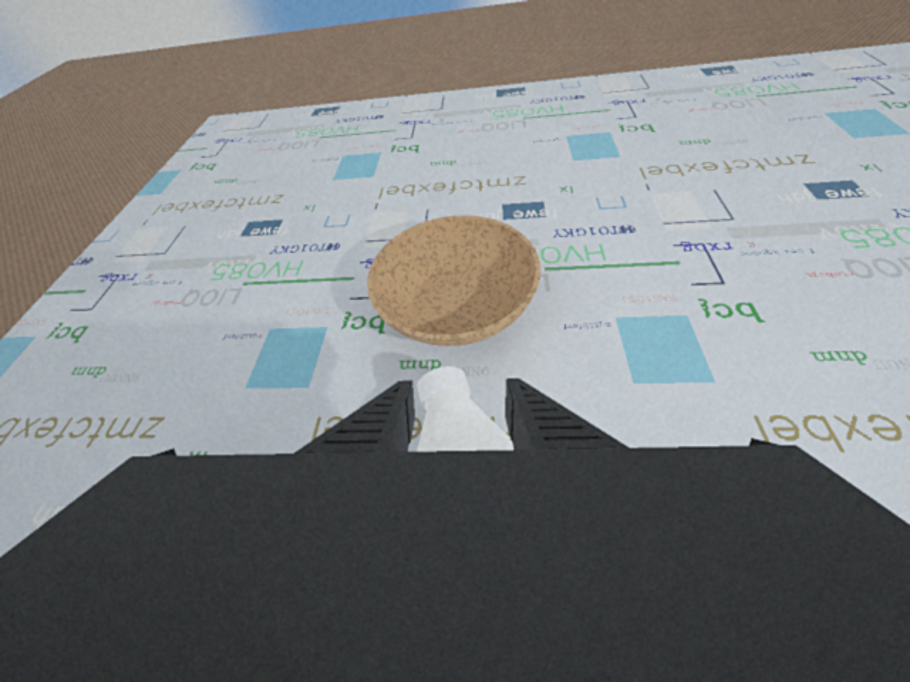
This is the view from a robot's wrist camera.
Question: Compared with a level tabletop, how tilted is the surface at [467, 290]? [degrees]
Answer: 0

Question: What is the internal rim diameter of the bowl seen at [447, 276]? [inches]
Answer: 4.7

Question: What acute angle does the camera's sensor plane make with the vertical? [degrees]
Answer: 54

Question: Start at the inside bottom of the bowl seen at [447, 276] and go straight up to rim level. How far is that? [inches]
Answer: 1.4

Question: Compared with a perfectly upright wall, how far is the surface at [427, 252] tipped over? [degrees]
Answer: 36

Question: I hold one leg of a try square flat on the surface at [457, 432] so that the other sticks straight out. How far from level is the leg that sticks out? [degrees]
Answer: 65

